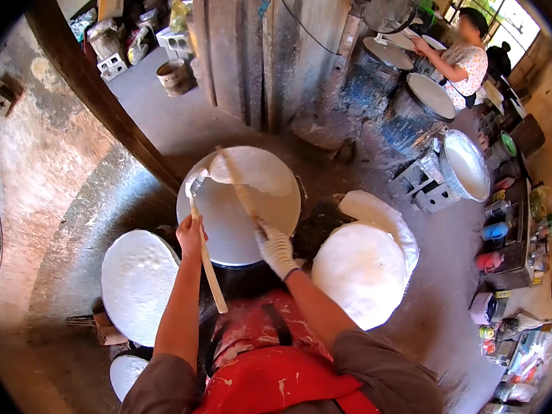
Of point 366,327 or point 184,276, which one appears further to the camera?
point 366,327

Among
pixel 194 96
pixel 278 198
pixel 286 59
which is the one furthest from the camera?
pixel 194 96

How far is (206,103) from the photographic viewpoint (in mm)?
1803

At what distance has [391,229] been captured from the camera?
2.653ft

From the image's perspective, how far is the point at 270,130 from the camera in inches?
65.21

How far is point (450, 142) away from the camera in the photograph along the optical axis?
109.1cm

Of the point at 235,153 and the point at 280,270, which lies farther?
the point at 235,153

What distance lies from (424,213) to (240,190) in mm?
1648

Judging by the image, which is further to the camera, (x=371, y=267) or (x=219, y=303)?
(x=371, y=267)

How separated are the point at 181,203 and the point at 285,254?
0.364 metres

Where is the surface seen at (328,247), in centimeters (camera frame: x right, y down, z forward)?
(17.9, 13.7, 69.3)

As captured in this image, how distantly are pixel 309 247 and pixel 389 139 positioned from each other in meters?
1.038

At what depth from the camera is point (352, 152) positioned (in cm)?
151.3

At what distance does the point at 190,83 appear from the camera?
177.8cm

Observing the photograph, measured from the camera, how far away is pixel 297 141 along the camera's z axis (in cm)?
149.3

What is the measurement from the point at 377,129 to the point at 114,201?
1.569 metres

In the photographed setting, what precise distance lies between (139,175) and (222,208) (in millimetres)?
371

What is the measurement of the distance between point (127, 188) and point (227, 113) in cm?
131.9

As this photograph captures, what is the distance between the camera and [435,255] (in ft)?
4.455

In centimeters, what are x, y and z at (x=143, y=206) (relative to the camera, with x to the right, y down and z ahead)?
(-57.3, -0.5, 78.3)

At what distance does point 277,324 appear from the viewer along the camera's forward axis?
478 millimetres

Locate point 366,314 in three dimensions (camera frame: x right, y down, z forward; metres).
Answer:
(0.312, 0.367, 0.611)

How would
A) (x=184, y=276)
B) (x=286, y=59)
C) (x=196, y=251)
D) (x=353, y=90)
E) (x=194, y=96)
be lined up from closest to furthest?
1. (x=184, y=276)
2. (x=196, y=251)
3. (x=286, y=59)
4. (x=353, y=90)
5. (x=194, y=96)
